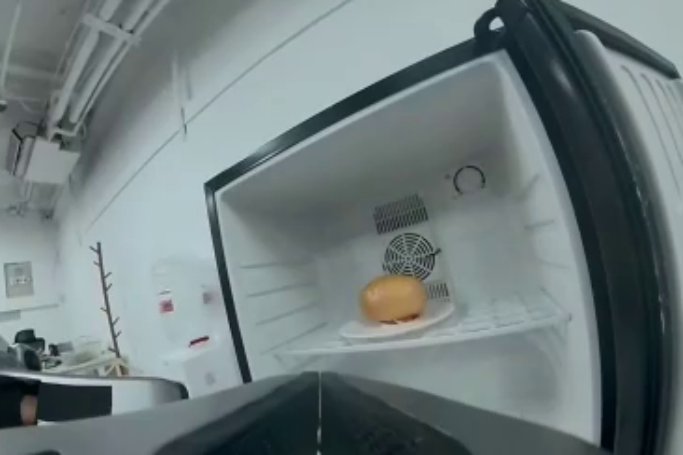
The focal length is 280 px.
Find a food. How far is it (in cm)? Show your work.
Location: (394, 299)
Opposite edges: (361, 298), (426, 298)
Span in pixels = 426 - 361 = 65 px
Actual span ≈ 8.4 cm
Depth = focal length * actual span / span in pixels = 280 * 8.4 / 65 = 36.2 cm
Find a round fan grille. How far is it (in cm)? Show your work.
Location: (411, 252)
Opposite edges: (384, 250), (436, 259)
Span in pixels = sqrt((436 - 384)^2 + (259 - 250)^2) = 53 px
Actual span ≈ 8.4 cm
Depth = focal length * actual span / span in pixels = 280 * 8.4 / 53 = 44.4 cm
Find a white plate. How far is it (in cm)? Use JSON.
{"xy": [435, 316], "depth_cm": 32.4}
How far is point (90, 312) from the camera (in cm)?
231.0
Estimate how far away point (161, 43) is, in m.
1.72
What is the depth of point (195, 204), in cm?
146.6
